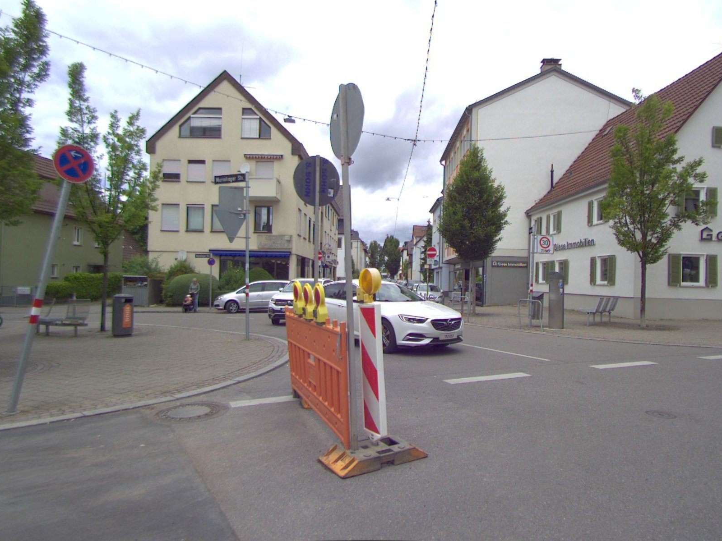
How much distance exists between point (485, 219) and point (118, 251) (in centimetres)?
3359

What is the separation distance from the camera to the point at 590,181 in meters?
19.0

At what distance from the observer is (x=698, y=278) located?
1667 cm

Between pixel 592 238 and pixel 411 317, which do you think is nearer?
pixel 411 317

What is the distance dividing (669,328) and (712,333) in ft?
3.65

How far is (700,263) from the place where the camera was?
665 inches

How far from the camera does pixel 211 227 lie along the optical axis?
29.5 meters

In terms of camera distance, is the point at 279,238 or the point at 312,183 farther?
the point at 279,238

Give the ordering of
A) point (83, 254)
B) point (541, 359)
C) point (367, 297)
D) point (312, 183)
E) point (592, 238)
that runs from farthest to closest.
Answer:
point (83, 254) > point (592, 238) > point (541, 359) > point (312, 183) > point (367, 297)

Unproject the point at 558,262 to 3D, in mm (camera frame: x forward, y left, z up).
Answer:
(23287, -10447, 403)

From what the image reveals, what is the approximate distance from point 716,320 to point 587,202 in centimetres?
709

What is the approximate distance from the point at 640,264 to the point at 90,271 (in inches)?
1339

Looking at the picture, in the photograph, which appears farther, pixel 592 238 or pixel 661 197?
pixel 592 238

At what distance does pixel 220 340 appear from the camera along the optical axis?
10.1 meters

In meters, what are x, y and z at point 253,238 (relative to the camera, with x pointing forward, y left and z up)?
(29.40, 7.10, 2.01)

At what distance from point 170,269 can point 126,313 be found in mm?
16390

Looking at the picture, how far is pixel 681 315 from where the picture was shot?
16.6 meters

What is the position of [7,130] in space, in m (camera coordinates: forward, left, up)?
(6.59, 5.15, 1.97)

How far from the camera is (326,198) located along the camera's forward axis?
18.3 feet

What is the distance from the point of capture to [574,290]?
21.0m

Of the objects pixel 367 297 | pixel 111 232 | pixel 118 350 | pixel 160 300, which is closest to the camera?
pixel 367 297

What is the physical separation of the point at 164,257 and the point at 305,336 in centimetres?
2802

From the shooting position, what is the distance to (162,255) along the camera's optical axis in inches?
1165
